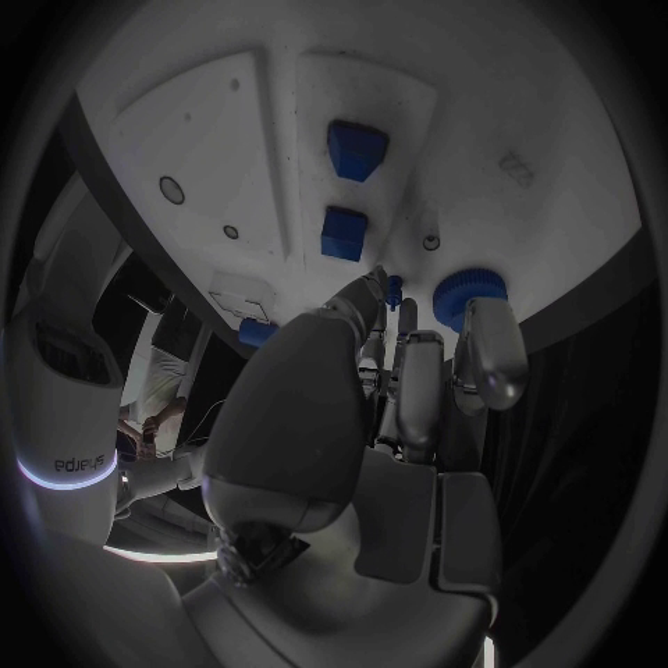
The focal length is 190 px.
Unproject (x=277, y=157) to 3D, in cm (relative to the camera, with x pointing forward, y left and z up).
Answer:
(7.7, 3.0, 7.1)

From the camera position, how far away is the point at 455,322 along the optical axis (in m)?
0.13

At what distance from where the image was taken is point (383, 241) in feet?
0.34

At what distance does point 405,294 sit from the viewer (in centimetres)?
15.4

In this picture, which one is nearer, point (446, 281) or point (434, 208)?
point (434, 208)

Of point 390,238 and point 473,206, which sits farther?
point 390,238

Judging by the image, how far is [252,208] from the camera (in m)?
0.10

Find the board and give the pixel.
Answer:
[210, 125]

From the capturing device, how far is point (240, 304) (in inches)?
7.53

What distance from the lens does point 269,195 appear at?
9.0 centimetres

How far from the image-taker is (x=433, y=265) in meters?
0.12

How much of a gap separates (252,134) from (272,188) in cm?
2.7

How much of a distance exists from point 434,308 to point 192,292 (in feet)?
1.19

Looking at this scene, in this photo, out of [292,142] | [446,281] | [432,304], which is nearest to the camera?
[292,142]

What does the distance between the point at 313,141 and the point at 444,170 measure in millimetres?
59

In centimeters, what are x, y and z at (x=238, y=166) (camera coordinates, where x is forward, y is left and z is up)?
(7.5, 5.0, 6.9)

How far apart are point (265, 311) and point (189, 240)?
96 mm

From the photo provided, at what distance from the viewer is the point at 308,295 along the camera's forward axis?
0.19 m
